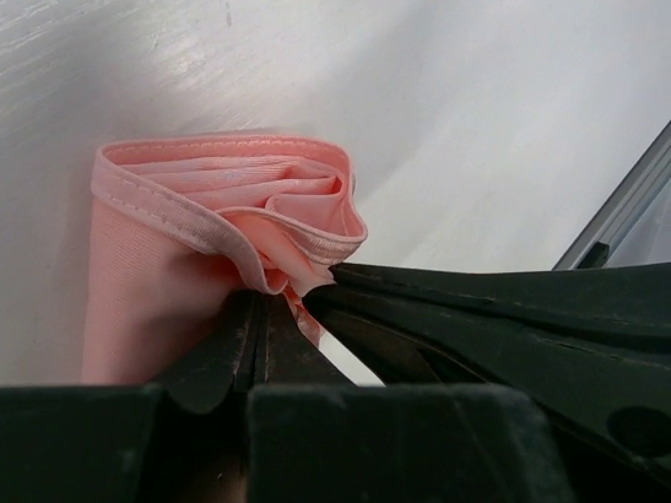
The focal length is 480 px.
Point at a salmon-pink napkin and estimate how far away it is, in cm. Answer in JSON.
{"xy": [203, 217], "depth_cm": 10.3}
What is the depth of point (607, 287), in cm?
8.8
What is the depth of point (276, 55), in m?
0.130
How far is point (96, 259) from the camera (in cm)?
10.8
